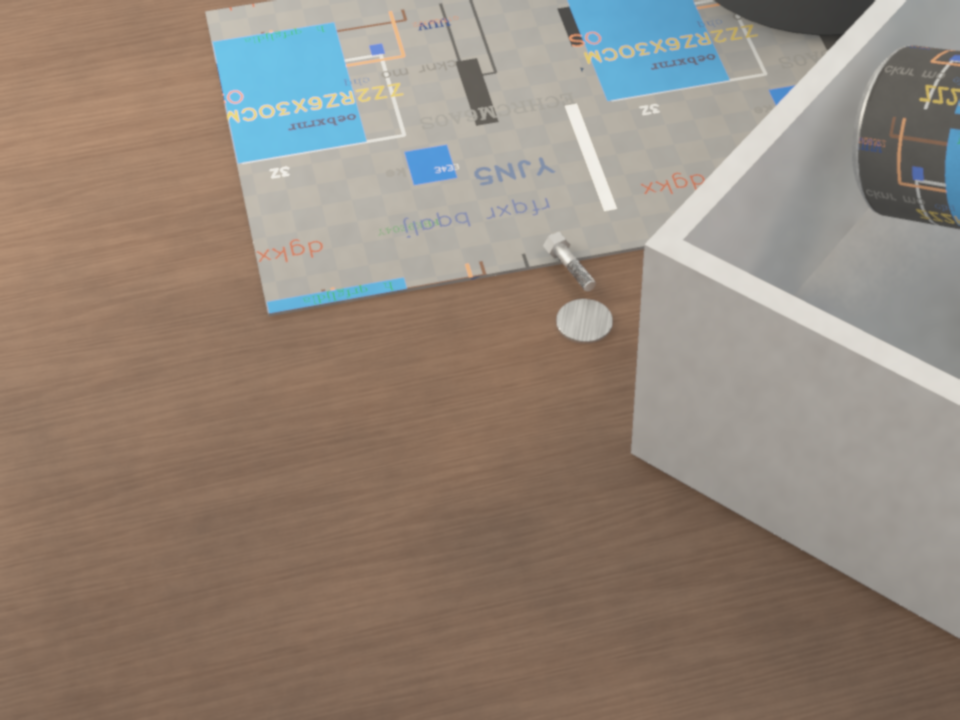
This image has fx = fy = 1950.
What's the distance from my viewpoint to the bolt located at x=568, y=259 in centimeters? Just the number. 83
Please tell me the depth of the coin located at x=584, y=321 as seen from the camera. Answer in centimeters. Just the number. 82
From where this photo was taken, how far away is point x=878, y=300 in centimeters? Just the number. 82
Point x=892, y=226 and point x=171, y=615: which one is nearer to the camera? point x=171, y=615
Distance from the coin located at x=584, y=321 to point x=513, y=597 in centimeters? Just the number. 14
Report the depth value at point x=513, y=597. Answer in centimeters. Just the number. 73
Tell me the depth offset from point x=749, y=407 to point x=620, y=135. Answer in centimeters. Just the number. 19
how far away is point x=571, y=360 from the camera in this shot
Answer in centimeters. Just the number. 81
